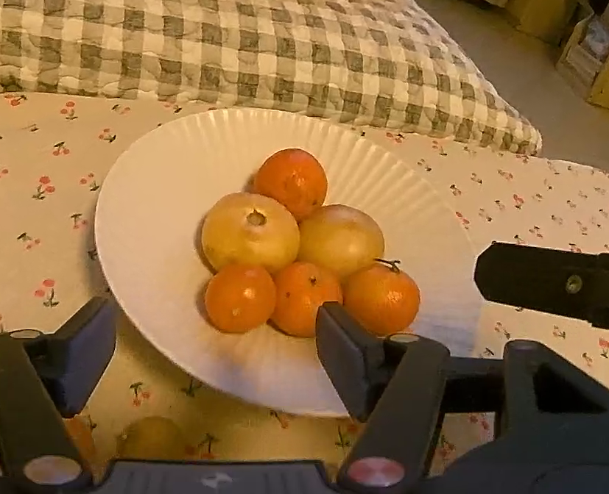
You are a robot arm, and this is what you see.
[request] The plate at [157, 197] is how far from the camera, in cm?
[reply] Approx. 28.6 cm
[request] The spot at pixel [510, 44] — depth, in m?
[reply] Approx. 1.980 m
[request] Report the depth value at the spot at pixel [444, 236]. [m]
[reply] Approx. 0.325 m
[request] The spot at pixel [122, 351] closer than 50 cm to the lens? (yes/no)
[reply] Yes
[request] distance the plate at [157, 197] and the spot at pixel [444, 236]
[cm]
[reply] Approx. 16.9 cm
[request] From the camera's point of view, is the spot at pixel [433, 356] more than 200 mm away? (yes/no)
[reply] No
